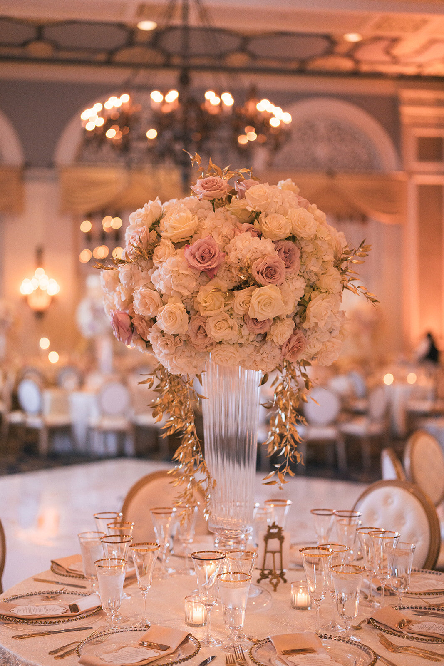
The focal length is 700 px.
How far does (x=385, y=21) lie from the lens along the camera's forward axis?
839 centimetres

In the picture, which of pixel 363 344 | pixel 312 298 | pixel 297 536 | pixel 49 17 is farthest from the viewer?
pixel 363 344

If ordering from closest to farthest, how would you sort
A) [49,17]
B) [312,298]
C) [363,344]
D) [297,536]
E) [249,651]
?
[249,651] < [312,298] < [297,536] < [49,17] < [363,344]

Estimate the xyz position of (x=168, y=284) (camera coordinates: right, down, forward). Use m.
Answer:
(-0.13, -0.12, 1.72)

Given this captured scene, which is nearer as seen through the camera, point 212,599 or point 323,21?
point 212,599

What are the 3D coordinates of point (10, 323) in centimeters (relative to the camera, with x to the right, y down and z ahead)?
(-297, -13, 989)

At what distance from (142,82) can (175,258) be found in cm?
968

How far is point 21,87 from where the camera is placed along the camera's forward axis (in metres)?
10.4

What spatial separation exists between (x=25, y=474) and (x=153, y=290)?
5654 mm

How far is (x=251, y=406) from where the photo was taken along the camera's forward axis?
6.20 feet

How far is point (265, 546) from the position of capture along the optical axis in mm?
2008

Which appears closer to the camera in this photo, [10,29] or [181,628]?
[181,628]

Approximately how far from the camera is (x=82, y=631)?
64.1 inches

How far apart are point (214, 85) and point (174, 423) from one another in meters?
9.66

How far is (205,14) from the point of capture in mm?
7453

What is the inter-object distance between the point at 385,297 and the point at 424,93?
3253 millimetres

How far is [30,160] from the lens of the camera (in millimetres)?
10445

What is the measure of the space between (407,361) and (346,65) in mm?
4476

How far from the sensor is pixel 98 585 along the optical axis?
5.47ft

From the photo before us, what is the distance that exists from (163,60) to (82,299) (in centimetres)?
371

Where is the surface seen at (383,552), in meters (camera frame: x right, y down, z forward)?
(0.40, 0.54, 1.73)

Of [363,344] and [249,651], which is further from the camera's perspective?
[363,344]

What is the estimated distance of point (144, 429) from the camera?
8.77m
